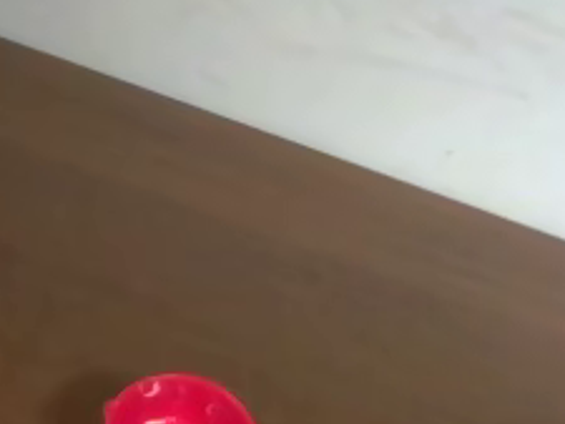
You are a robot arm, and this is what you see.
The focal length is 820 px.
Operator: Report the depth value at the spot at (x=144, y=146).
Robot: That's 21.4 in.
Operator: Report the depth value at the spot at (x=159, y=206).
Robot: That's 19.0 in.
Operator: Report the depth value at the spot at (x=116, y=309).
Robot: That's 15.2 in.
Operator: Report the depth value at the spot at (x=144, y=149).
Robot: That's 21.2 in.
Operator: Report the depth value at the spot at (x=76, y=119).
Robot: That's 21.2 in.
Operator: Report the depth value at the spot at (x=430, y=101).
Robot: That's 24.3 in.
